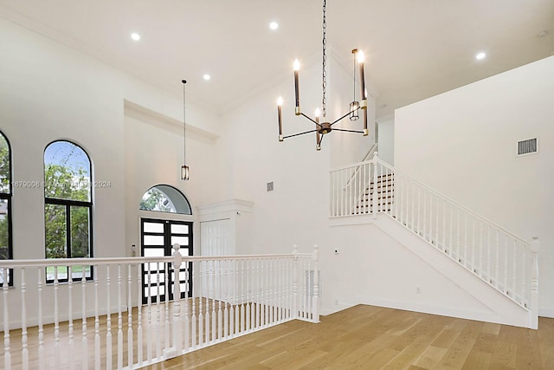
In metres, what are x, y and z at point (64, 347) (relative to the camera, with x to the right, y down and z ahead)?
(-2.82, 2.15, 3.89)

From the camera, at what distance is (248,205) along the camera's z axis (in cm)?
771

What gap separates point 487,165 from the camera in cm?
543

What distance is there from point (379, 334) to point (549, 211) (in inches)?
141

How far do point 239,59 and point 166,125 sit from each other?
2.75 metres

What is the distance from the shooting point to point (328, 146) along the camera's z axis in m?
6.47

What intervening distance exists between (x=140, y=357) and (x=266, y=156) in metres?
5.55

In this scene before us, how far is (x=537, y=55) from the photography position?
6504mm

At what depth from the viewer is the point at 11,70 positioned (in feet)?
16.9

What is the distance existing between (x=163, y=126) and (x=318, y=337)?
21.5ft

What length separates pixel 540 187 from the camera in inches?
190

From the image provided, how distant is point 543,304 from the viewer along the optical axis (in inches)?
183

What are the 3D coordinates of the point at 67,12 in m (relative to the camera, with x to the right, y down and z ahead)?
(-3.71, -3.06, 5.20)

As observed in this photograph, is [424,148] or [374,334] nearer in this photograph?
[374,334]

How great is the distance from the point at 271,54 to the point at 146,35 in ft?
8.45

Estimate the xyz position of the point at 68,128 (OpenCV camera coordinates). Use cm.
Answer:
(-411, -111, 579)

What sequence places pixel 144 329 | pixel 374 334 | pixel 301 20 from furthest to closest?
pixel 301 20 → pixel 144 329 → pixel 374 334

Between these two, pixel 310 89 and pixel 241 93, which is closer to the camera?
pixel 310 89

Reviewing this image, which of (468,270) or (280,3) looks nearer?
(468,270)

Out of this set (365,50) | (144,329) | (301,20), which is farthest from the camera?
(365,50)

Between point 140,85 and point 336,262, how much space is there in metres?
6.19

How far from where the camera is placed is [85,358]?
2.42m

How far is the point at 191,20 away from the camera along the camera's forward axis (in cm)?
548
